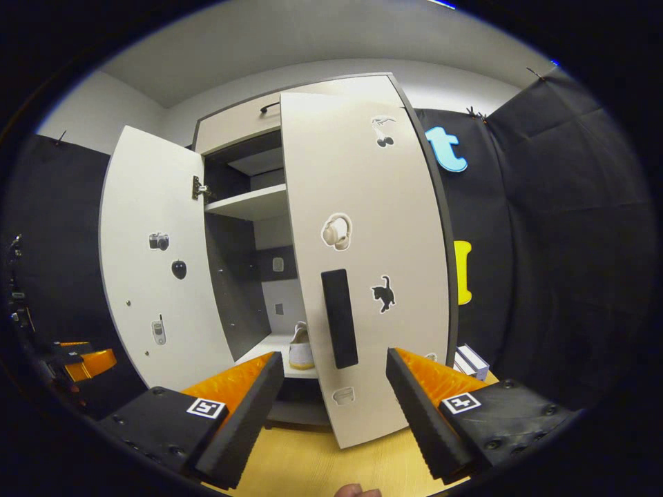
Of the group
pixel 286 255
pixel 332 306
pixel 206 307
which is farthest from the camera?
pixel 286 255

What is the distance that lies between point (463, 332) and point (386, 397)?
29.36 inches

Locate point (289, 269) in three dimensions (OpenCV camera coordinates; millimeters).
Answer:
(-141, 79, 719)

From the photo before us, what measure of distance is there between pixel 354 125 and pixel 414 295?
356mm

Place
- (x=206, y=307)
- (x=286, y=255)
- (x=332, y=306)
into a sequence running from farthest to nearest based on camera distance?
(x=286, y=255), (x=206, y=307), (x=332, y=306)

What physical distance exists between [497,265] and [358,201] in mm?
917

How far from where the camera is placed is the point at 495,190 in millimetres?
833

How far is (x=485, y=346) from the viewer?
83.8 centimetres

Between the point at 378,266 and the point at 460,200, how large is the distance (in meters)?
0.78

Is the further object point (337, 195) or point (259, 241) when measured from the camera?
point (259, 241)

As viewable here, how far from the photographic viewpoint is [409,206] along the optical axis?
0.35m

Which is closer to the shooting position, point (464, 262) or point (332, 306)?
point (332, 306)

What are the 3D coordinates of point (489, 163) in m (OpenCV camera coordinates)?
(0.804, -0.493, 0.835)

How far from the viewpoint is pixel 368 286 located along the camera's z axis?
1.093ft

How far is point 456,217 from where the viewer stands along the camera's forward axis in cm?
86.2

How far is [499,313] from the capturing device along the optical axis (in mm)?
831

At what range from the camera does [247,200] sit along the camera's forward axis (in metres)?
0.48

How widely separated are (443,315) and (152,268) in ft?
1.72

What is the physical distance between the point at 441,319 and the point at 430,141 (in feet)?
3.01

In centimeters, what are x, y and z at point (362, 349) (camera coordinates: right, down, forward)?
(5.2, 19.1, 33.1)

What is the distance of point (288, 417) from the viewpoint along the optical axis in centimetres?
42.6

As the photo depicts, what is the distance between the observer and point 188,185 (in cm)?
39.9

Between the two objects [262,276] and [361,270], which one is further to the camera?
[262,276]
